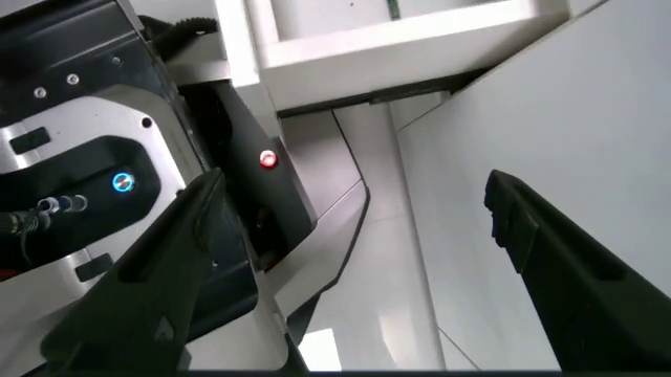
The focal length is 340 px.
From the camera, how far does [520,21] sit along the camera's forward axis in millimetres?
249

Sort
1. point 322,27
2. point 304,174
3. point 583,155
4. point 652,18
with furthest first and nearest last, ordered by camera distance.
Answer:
point 304,174
point 322,27
point 583,155
point 652,18

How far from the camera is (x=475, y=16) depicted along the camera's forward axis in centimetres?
25.0

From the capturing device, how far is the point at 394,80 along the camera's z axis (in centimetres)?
34.4

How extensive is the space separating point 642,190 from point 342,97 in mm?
265

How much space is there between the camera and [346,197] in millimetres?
527

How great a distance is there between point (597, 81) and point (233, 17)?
23.8 cm

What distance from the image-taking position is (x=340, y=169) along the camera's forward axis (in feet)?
1.74

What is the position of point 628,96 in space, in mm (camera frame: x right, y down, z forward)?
(162, -50, 187)

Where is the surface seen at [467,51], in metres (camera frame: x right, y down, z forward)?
(0.116, -0.117, 0.296)

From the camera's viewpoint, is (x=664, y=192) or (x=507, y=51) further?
(x=507, y=51)

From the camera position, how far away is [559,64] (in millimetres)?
229

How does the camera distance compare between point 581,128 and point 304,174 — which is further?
point 304,174

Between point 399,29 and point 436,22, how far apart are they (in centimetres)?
2.7

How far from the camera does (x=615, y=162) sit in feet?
0.68

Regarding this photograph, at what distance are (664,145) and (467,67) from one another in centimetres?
19.8

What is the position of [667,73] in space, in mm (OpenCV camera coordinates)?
(163, -55, 166)

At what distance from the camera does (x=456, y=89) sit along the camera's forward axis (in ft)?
1.31

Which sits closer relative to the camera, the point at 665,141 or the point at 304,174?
the point at 665,141

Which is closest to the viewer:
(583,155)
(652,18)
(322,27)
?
(652,18)

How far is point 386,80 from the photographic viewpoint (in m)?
0.34

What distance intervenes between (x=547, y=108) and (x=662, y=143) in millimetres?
84

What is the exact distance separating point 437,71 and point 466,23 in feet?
0.30
